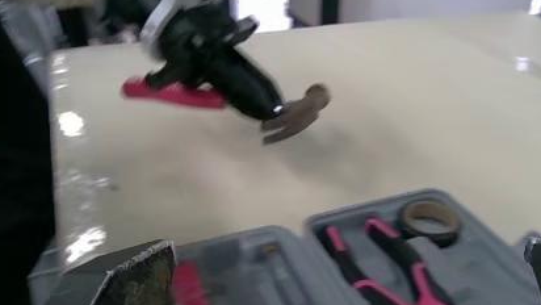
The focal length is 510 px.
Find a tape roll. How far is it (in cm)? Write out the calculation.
Position in the image: (423, 218)
Edge pixels: (399, 213), (460, 230)
Size in pixels = √((460 - 399)² + (230 - 213)²) = 63 px
Physical size ≈ 4.2 cm
Distance from the camera = focal length × physical size / size in pixels = 510 × 4.2 / 63 = 34.0 cm
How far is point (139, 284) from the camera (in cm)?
8.2
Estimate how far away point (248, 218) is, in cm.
37.1
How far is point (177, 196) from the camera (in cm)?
39.7
